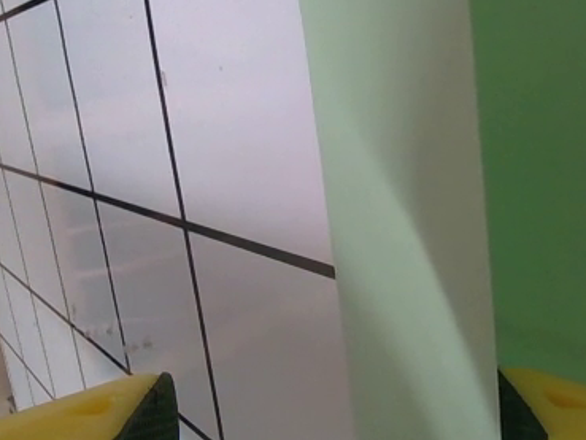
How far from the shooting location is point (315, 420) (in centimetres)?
20.3

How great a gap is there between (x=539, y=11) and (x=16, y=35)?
1.112 ft

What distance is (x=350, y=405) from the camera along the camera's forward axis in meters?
0.185

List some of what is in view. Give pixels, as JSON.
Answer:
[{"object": "sheet", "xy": [396, 150]}]

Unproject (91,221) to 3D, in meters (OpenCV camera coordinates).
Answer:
(-0.106, 0.000, 0.336)

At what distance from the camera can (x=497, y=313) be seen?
0.131 metres

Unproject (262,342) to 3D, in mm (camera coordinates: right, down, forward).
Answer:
(-10, 41, 217)

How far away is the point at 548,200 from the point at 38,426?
0.089m

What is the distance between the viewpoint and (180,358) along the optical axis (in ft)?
0.931

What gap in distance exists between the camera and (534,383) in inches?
3.27

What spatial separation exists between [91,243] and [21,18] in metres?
0.132

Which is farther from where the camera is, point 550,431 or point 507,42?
point 507,42

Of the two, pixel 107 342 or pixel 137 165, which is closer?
pixel 137 165

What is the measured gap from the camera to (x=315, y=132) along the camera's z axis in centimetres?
16.3

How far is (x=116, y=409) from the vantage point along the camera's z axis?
80 millimetres

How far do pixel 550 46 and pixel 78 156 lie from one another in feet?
0.886

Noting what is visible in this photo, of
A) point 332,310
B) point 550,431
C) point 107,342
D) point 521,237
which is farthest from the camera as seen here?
point 107,342

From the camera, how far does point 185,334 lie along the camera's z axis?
0.891 ft
